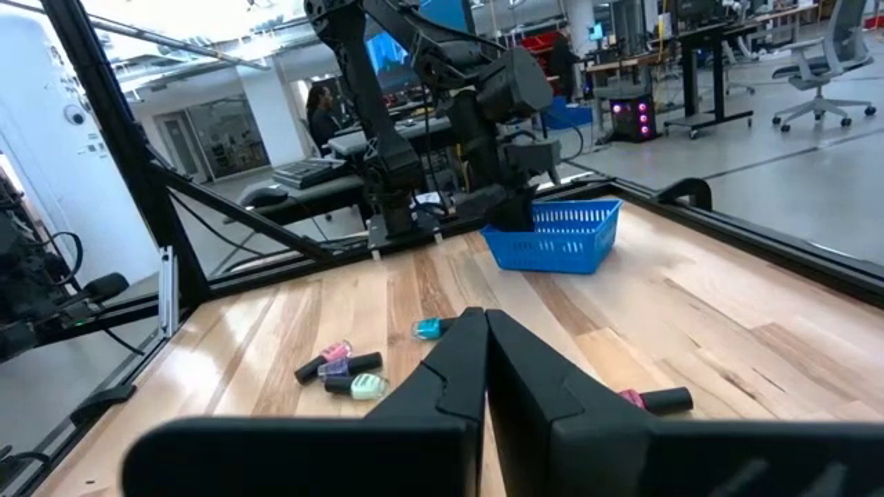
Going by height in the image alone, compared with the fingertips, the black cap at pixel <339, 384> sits lower.
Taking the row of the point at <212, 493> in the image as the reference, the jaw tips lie above it.
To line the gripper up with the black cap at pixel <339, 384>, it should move 11 centimeters to the left and 21 centimeters down.
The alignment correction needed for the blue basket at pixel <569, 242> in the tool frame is 13 centimeters to the right and 12 centimeters down.
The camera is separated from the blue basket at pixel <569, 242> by 51 centimeters.
